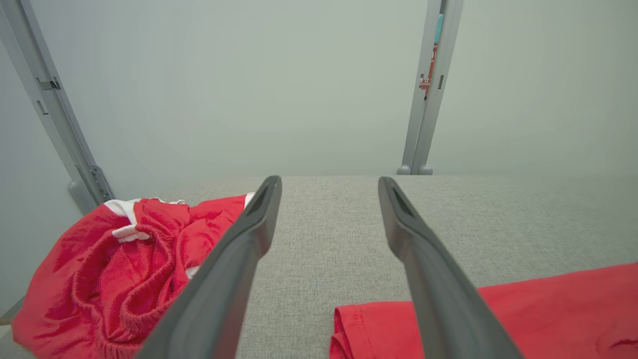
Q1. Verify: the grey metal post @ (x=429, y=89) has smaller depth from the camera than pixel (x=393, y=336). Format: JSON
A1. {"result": false}

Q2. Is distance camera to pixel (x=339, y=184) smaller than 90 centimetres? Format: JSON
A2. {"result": true}

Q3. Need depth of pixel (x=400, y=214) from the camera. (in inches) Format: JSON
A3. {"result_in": 3.3}

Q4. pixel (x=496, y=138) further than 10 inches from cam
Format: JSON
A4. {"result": true}

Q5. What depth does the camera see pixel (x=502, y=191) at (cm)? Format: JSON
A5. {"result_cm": 38.5}

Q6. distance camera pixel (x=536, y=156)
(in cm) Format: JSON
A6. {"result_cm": 72.1}

